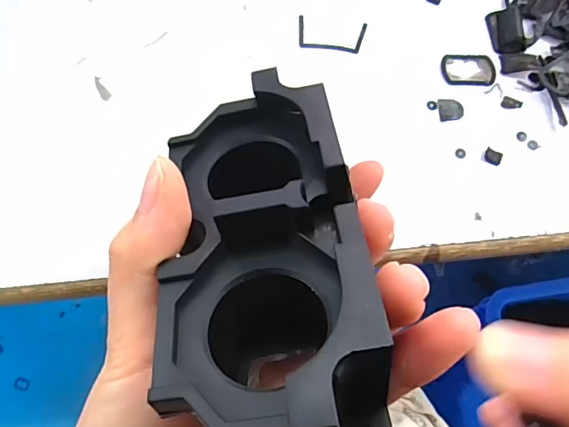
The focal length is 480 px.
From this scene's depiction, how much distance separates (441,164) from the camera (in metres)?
0.20

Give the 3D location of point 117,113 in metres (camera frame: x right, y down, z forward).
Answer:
(-0.072, -0.043, 0.205)

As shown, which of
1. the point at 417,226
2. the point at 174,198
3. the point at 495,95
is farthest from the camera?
the point at 495,95

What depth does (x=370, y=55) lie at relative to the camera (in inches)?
8.61

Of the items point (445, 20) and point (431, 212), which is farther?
point (445, 20)

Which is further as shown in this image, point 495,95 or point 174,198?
point 495,95

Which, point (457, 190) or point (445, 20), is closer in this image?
point (457, 190)

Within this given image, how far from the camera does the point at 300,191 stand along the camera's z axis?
0.11 metres

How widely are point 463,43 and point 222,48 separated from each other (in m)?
0.11

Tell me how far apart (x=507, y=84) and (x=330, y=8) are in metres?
0.09

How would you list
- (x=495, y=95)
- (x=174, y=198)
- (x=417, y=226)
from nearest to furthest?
(x=174, y=198) → (x=417, y=226) → (x=495, y=95)

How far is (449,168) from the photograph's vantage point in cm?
20.5

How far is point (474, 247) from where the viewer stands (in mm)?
195

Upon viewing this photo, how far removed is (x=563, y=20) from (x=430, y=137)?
92 mm

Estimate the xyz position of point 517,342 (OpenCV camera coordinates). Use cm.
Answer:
(4.0, 2.2, 8.3)

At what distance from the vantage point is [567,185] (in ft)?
0.67

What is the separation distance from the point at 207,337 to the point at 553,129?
18.5 cm

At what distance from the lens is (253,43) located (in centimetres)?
21.9

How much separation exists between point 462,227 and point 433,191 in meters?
0.02

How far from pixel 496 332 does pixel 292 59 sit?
0.537 ft

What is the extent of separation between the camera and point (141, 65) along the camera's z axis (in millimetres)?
211

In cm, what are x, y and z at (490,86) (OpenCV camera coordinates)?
(9.4, -5.8, 21.7)

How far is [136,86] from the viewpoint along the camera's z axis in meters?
0.21
